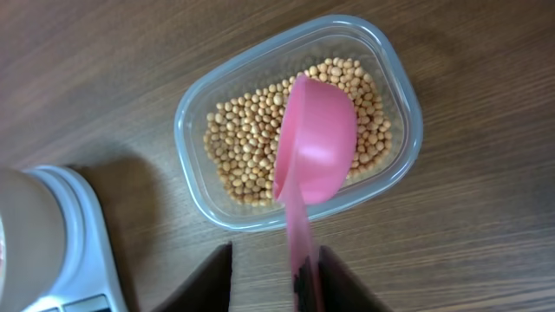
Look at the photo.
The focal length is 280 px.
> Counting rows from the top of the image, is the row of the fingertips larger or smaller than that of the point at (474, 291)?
Smaller
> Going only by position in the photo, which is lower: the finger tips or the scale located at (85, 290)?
The scale located at (85, 290)
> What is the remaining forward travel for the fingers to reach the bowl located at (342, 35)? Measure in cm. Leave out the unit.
12.4
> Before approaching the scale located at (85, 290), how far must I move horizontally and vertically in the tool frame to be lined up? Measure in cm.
left by 20.3, down by 18.3
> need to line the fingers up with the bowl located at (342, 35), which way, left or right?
right
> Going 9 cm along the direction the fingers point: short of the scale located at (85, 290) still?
Yep
